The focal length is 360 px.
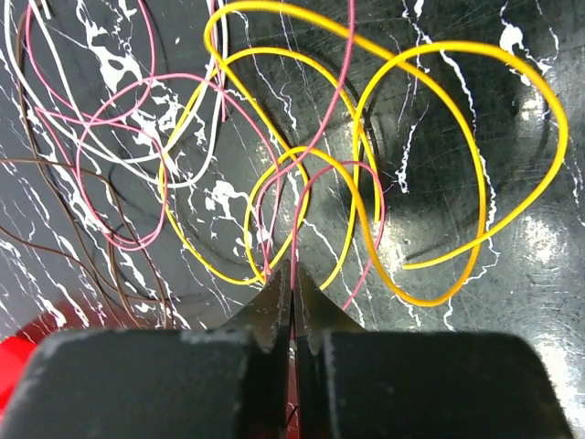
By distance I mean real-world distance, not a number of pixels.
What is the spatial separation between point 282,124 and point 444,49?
0.067 meters

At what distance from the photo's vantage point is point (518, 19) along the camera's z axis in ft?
0.339

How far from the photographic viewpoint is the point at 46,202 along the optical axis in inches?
10.65

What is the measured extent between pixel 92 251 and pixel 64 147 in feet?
0.282

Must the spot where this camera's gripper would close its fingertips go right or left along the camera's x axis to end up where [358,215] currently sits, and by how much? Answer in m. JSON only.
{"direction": "right", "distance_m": 0.029}

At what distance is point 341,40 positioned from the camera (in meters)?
0.127

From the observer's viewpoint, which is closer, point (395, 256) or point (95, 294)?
point (395, 256)

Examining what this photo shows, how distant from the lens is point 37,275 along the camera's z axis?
0.345 m

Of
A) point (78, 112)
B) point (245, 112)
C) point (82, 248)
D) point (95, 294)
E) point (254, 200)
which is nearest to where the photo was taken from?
point (245, 112)

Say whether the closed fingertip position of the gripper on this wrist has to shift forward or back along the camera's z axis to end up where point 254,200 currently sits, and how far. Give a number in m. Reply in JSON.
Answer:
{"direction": "forward", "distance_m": 0.030}

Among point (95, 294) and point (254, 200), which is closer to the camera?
point (254, 200)

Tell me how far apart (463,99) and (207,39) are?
9.7cm

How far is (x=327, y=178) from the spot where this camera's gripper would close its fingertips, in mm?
42

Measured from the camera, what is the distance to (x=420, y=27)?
11.5 cm

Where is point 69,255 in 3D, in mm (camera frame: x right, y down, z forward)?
(-188, 27, 295)

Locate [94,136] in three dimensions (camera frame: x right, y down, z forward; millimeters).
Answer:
(-119, -51, 209)

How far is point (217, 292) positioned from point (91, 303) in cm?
16.4

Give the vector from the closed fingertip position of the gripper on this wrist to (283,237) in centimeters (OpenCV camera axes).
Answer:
(-0.4, -1.2, 3.4)

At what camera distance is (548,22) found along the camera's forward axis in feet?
0.331

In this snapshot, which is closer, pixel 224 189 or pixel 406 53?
pixel 406 53

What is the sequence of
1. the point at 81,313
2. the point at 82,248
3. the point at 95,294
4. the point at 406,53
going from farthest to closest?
the point at 81,313
the point at 95,294
the point at 82,248
the point at 406,53

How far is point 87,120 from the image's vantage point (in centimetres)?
20.5

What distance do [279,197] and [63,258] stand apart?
235 mm

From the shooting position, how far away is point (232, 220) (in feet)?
0.634

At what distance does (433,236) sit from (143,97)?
153 mm

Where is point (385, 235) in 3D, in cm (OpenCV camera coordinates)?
(3.9, 0.5, 15.7)

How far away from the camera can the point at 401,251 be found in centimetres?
15.7
